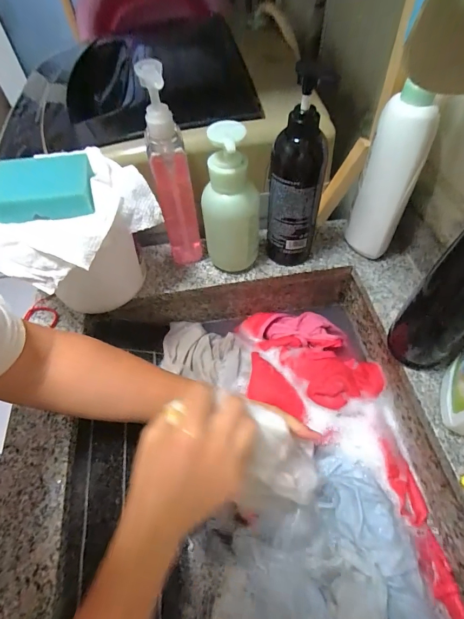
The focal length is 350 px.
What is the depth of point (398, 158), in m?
0.427
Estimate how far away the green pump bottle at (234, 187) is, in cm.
44.7
